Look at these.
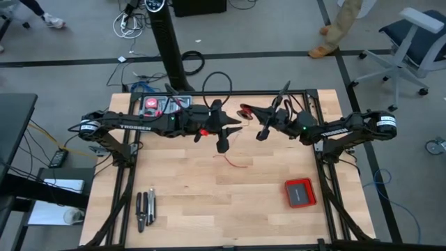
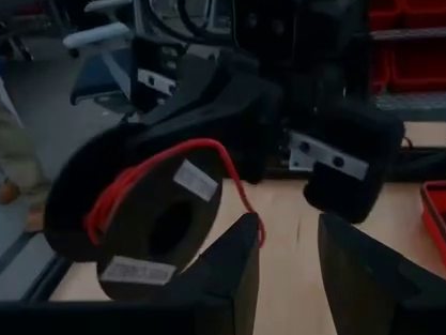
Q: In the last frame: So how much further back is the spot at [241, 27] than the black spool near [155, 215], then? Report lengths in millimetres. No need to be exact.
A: Approximately 71 millimeters
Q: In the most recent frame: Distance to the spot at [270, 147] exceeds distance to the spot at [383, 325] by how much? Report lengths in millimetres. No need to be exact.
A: Approximately 129 millimeters
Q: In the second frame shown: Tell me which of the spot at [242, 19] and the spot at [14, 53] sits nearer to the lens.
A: The spot at [242, 19]
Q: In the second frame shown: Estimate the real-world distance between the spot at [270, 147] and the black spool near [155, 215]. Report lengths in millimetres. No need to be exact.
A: Approximately 78 millimeters
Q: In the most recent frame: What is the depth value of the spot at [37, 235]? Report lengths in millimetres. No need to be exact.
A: Approximately 1702 millimeters
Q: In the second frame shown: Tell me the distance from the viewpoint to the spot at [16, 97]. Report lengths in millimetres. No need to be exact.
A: Approximately 3085 millimeters
